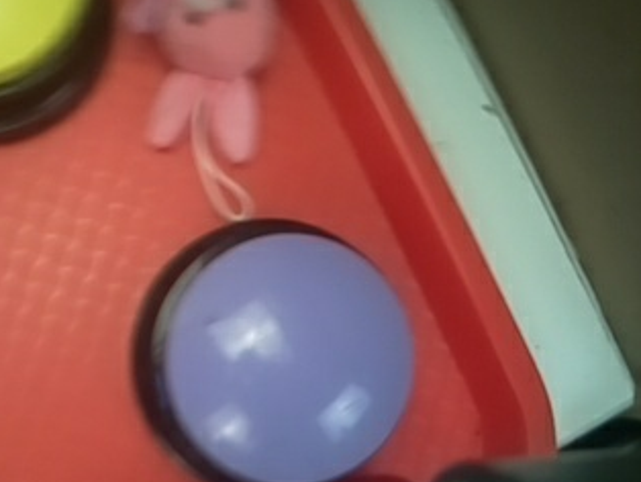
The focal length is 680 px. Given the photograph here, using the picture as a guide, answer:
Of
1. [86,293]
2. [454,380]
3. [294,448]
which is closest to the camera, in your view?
[294,448]

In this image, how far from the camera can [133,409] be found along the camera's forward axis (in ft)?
0.678

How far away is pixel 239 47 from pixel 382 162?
0.198 feet

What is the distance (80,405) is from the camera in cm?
20.2

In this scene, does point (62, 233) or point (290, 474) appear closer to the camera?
point (290, 474)

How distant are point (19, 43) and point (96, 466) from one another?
0.130 metres

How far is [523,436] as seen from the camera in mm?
225

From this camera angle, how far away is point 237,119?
0.735 feet

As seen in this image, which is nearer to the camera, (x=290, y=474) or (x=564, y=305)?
(x=290, y=474)

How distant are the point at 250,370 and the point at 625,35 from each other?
5.73 inches

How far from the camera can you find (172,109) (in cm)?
21.9

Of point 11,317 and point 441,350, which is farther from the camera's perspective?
point 441,350

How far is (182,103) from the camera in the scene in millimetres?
220

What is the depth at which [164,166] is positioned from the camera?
0.223 m

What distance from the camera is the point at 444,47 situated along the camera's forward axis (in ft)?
0.872

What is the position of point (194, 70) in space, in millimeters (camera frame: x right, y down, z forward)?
(-39, -55, 218)

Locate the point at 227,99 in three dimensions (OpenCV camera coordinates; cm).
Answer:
(-2.9, -4.6, 22.4)

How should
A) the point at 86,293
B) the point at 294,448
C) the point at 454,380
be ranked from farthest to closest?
the point at 454,380
the point at 86,293
the point at 294,448

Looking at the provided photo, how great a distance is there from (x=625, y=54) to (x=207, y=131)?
0.127m

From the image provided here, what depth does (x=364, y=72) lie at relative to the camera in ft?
0.761

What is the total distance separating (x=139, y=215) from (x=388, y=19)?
11.7cm

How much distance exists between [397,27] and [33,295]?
0.527 feet

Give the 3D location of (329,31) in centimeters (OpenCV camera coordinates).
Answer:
(0.3, -6.9, 23.5)
